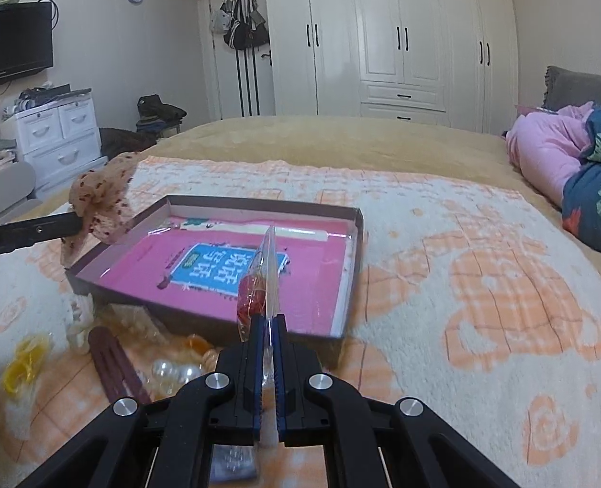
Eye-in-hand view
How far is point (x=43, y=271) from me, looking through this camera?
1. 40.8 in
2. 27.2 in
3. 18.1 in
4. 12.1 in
4. 12.1 in
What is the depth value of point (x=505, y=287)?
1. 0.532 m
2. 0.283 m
2. 0.283 m
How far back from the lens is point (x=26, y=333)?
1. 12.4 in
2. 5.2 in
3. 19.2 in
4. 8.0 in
4. 8.0 in
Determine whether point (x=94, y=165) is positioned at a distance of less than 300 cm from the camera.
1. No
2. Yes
2. Yes
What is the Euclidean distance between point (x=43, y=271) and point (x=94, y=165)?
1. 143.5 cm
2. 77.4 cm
1. 143.5 cm
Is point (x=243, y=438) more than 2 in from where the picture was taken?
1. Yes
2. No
1. Yes
